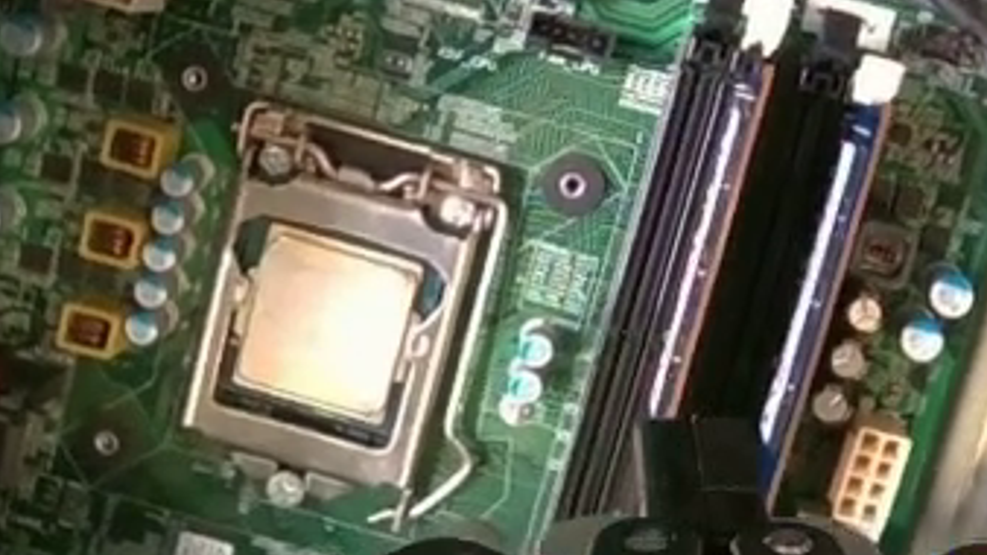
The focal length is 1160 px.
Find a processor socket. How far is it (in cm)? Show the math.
Position in the image: (348, 308)
Edge pixels: (318, 470), (386, 135)
Size in pixels = sqrt((386 - 318)^2 + (470 - 135)^2) = 342 px
Real size ≈ 6.6 cm
Distance = focal length * real size / size in pixels = 1160 * 6.6 / 342 = 22.4 cm
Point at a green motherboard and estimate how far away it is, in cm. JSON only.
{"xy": [56, 1], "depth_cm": 21.5}
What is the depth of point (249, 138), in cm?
21.7
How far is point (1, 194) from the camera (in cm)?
22.1
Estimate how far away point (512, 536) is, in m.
0.226
